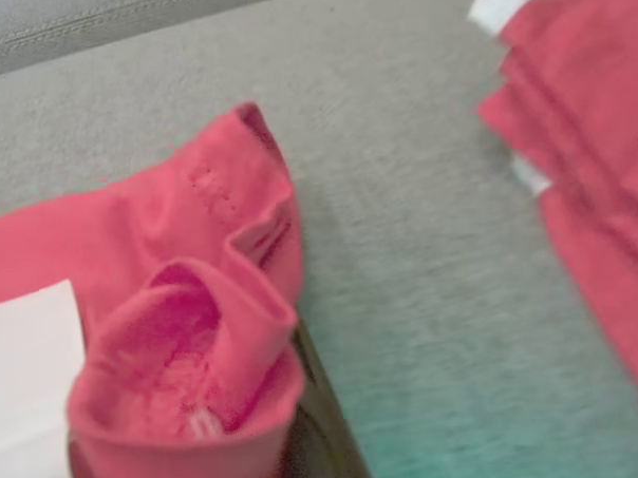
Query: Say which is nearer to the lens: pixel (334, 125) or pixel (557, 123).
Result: pixel (557, 123)
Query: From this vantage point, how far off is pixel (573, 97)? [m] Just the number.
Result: 0.126
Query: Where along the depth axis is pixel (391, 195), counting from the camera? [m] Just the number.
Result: 0.142
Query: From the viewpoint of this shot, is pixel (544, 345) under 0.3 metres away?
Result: yep
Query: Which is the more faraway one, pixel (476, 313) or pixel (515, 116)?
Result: pixel (515, 116)
